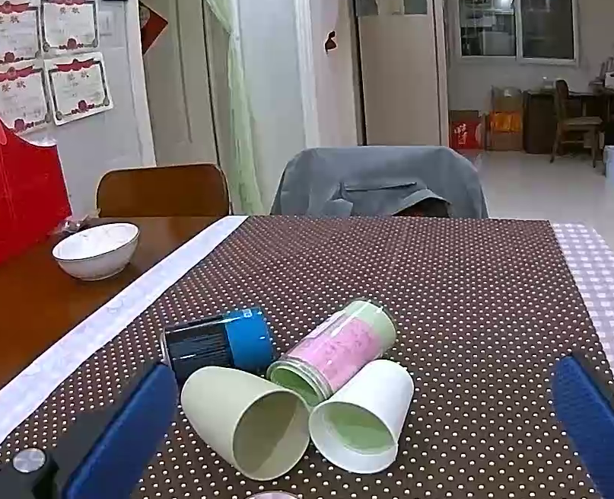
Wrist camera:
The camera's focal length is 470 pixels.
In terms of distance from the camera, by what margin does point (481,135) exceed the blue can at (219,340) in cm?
Close to 417.1 centimeters.
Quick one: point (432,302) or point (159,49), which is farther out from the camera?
Point (159,49) sits farther back.
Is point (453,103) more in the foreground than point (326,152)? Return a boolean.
false
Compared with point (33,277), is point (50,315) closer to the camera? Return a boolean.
true
